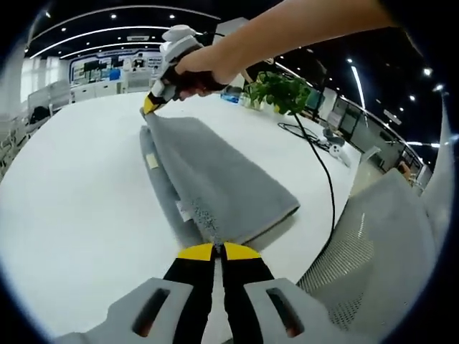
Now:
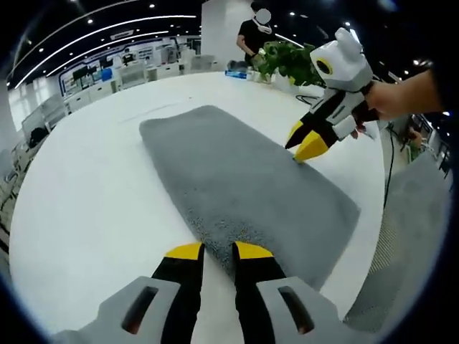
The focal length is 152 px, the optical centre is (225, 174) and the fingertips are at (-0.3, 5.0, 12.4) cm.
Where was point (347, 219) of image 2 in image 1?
[283, 210]
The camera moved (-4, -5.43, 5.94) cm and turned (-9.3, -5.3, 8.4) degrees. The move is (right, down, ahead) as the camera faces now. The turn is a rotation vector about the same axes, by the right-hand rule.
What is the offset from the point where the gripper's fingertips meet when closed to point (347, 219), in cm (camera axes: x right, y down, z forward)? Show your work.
Same point in image 1: (283, 210)
Lens distortion: too large to triangulate
Estimated depth ≈ 13.7 cm
Right of the camera ≈ 15.0 cm
Down from the camera ≈ 5.5 cm
Offset = (right, down, depth) − fingertips = (15.0, 5.5, 13.7) − (-0.3, 5.0, 12.4) = (15.3, 0.5, 1.3) cm
Between the fingers? no
